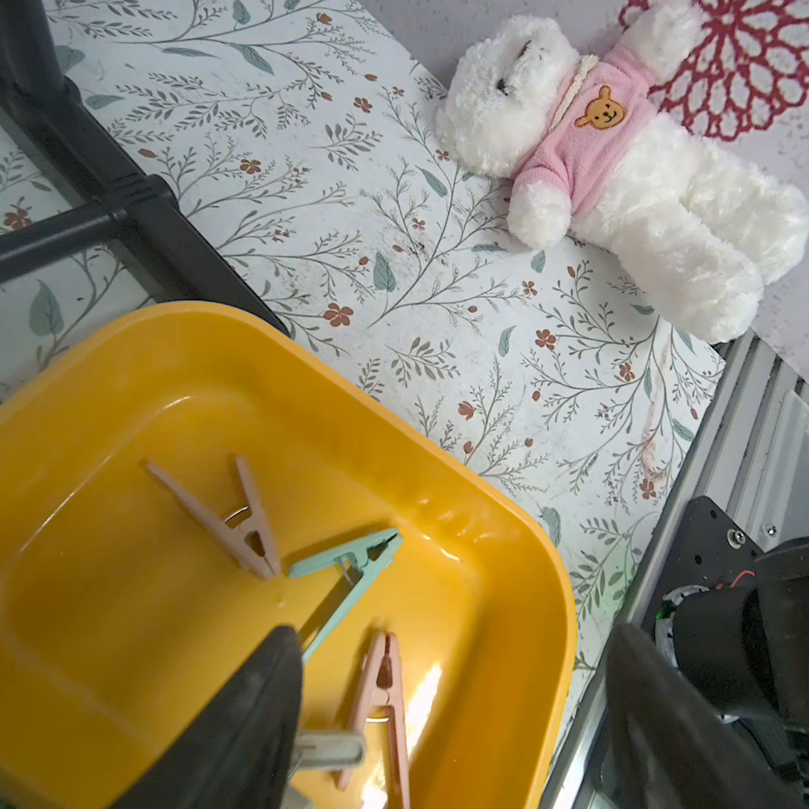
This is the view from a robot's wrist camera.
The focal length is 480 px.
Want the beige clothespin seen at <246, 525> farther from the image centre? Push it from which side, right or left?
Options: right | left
right
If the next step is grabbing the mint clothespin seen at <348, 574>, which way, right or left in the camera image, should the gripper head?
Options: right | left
left
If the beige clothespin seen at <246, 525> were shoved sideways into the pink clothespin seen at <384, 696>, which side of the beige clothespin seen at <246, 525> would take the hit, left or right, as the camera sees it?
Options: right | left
right
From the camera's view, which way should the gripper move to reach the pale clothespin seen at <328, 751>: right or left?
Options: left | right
left
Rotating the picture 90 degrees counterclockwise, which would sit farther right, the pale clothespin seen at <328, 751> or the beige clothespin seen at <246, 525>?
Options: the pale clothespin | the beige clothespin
the pale clothespin
